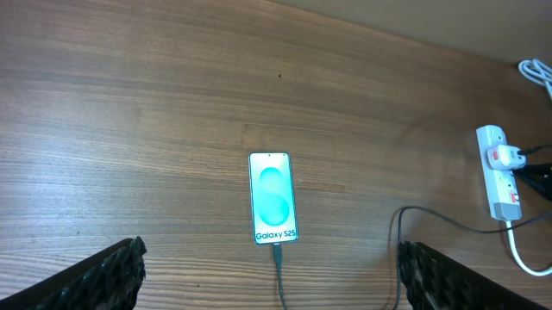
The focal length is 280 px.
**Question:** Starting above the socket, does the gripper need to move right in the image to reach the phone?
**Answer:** No

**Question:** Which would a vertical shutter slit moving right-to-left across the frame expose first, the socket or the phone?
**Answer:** The socket

